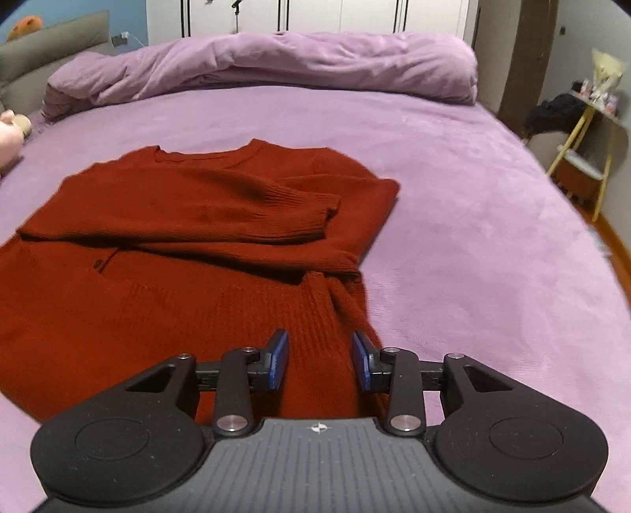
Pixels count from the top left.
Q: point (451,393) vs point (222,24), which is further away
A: Point (222,24)
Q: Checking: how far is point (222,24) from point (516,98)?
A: Roughly 2.963m
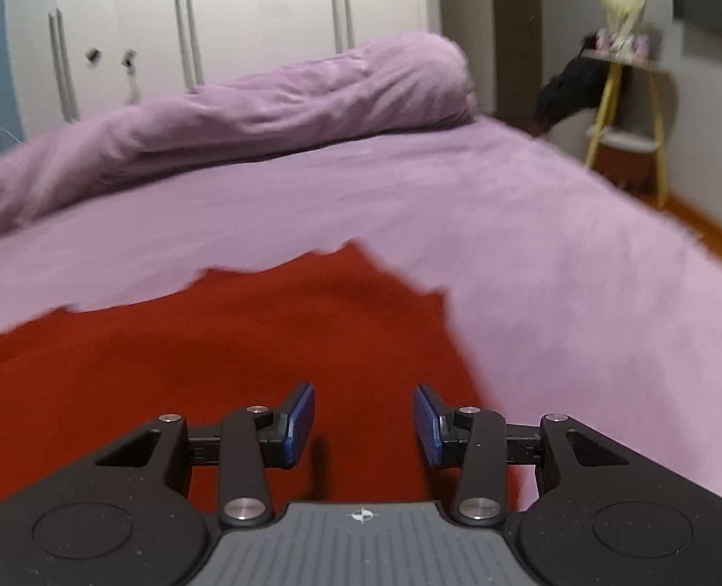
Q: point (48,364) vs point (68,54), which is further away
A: Point (68,54)
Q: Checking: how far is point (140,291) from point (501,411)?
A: Roughly 0.327m
